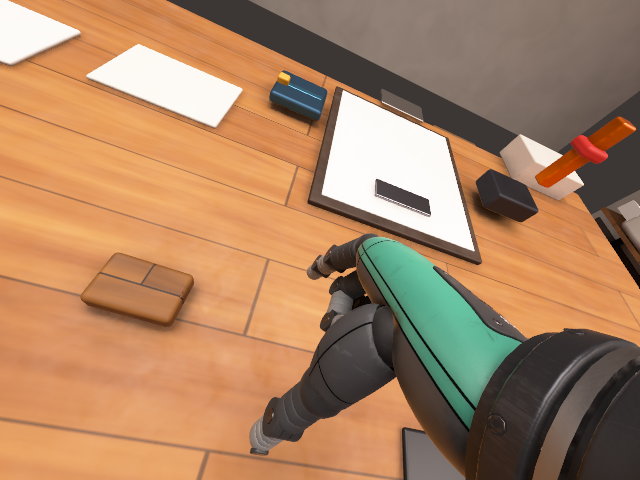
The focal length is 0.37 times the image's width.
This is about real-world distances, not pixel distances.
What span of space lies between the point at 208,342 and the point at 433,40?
12.210 feet

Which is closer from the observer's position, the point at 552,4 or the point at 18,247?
the point at 18,247

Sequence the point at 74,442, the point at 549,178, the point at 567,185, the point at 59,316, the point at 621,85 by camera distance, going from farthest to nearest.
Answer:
the point at 621,85
the point at 567,185
the point at 549,178
the point at 59,316
the point at 74,442

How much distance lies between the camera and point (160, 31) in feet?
1.932

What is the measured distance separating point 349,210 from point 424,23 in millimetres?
3376

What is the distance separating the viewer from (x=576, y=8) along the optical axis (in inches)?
97.90

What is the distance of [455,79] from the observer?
310.3 cm

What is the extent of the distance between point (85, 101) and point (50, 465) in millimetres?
483

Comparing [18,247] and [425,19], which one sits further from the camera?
[425,19]

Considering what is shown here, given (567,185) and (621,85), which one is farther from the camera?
(621,85)

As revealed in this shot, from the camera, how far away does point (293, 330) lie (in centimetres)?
33.4

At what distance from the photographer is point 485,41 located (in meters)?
2.781

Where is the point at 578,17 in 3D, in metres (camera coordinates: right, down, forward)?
(2.562, -2.205, 2.533)

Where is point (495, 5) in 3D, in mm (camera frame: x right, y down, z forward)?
(1751, -2340, 2551)

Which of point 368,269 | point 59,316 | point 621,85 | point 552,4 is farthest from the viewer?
point 621,85

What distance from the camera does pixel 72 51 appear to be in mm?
461

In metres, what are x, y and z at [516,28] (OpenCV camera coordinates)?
(2.047, -2.203, 2.663)

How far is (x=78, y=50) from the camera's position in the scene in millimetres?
468

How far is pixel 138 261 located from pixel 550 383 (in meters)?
0.348

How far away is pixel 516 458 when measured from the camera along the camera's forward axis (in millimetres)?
48

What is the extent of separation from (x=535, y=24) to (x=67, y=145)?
157.30 inches

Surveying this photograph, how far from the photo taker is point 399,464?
0.294m

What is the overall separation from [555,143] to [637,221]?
2179 mm
